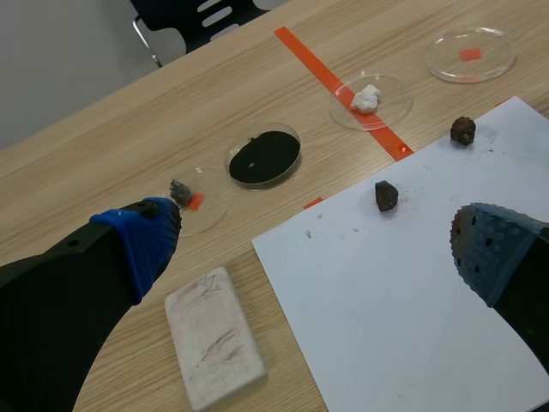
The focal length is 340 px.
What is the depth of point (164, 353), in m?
0.292
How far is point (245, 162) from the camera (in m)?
0.387
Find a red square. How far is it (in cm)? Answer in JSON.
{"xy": [469, 54], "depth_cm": 38.7}
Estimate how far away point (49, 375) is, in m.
0.067
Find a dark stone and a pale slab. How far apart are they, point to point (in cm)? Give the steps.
Dark stone: pixel (386, 196), depth ~ 29.8 cm
Pale slab: pixel (214, 339), depth ~ 27.1 cm
Offset across the image ~ 18.7 cm
Depth offset = 29.8 - 27.1 = 2.7 cm
Straight-line distance = sqrt(offset across the image**2 + depth offset**2) = sqrt(18.7**2 + 2.7**2) = 18.9 cm
